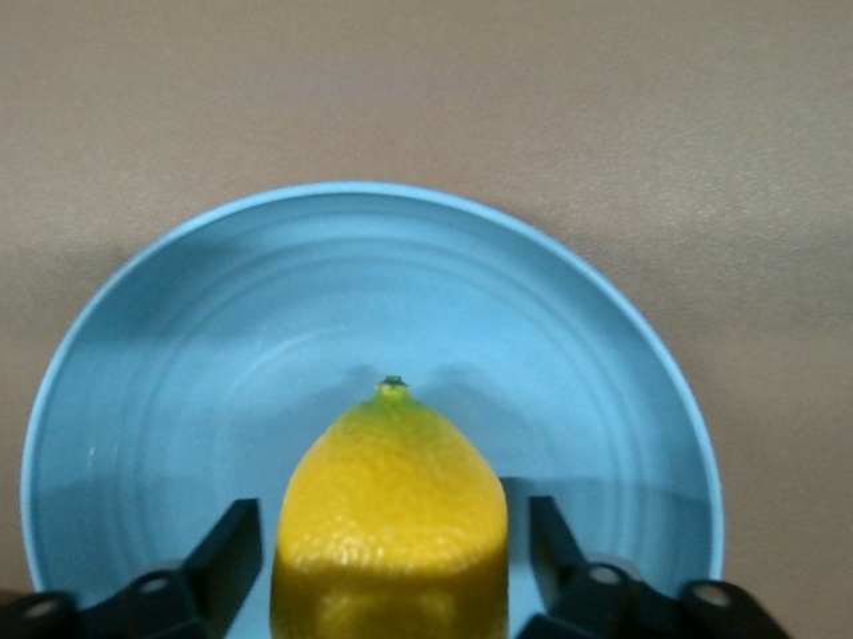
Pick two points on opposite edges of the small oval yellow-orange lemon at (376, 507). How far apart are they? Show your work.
Real size ≈ 5.3 cm
Opposite edges: (283, 507), (507, 507)
Size in the image = 507 - 283 = 224 px
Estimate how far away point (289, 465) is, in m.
0.162
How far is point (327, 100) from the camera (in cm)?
15.3
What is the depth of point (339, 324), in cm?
15.3
